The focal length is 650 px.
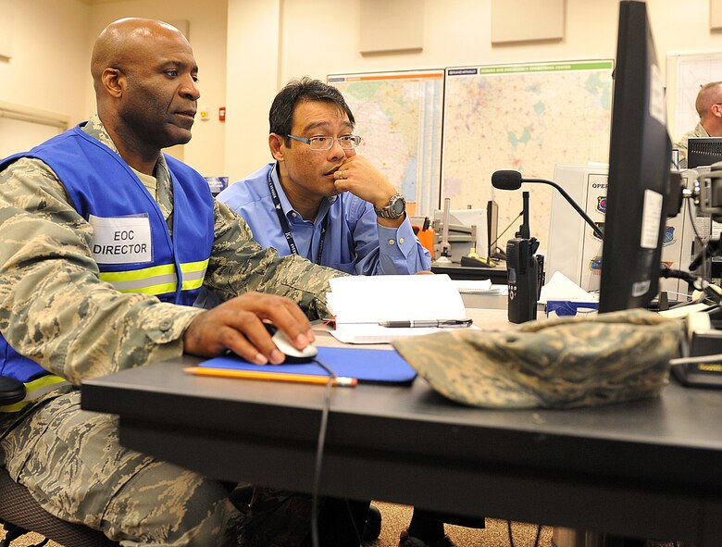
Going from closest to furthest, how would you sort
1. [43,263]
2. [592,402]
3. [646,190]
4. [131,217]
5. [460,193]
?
[592,402], [646,190], [43,263], [131,217], [460,193]

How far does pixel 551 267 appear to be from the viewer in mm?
2027

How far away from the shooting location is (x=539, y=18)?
15.7 feet

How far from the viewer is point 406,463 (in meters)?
0.52

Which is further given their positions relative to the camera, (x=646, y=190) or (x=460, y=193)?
(x=460, y=193)

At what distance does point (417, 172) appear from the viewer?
5.24 m

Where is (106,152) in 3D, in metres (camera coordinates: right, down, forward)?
(-0.49, -0.23, 1.25)

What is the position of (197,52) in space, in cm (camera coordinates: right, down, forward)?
(-146, -197, 580)

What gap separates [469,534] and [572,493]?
170 centimetres

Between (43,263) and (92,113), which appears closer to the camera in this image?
(43,263)

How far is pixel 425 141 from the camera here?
520 centimetres

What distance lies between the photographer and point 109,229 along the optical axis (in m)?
1.17

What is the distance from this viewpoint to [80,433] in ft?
3.04

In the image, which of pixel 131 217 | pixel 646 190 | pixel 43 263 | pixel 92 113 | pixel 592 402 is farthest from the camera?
pixel 92 113

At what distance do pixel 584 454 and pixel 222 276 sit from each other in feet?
3.69

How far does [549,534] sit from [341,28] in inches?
174

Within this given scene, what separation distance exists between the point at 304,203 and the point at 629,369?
158cm

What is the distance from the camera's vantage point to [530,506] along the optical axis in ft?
1.63

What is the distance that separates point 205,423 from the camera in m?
0.57

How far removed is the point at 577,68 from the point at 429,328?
4267 millimetres

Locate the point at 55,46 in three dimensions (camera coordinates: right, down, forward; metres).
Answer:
(-2.83, -2.10, 6.01)

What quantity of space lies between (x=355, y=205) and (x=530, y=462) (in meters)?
1.65

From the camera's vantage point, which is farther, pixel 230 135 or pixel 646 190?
pixel 230 135
